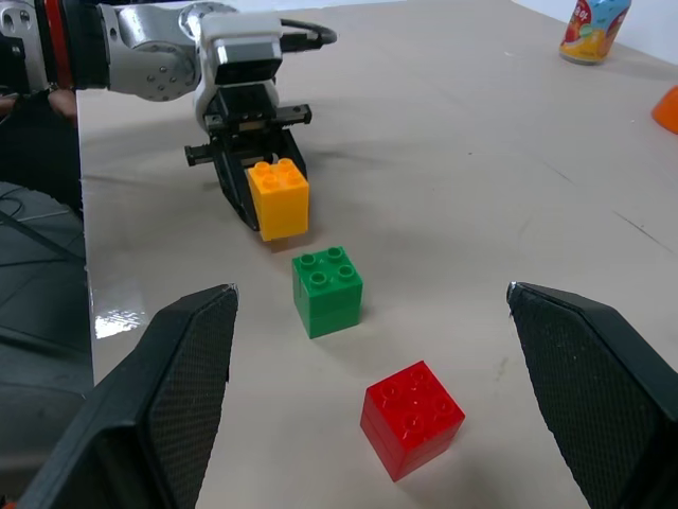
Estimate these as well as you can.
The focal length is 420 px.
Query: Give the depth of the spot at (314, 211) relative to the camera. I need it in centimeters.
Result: 31.4 cm, roughly.
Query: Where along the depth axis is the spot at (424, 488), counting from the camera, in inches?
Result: Close to 7.1 in.
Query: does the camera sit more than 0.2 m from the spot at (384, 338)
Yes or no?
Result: Yes
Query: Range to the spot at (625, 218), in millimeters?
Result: The depth is 324 mm.
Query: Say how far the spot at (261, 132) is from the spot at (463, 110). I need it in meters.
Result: About 0.252 m, straight-line.
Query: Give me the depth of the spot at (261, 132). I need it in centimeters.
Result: It's roughly 29.7 cm from the lens.
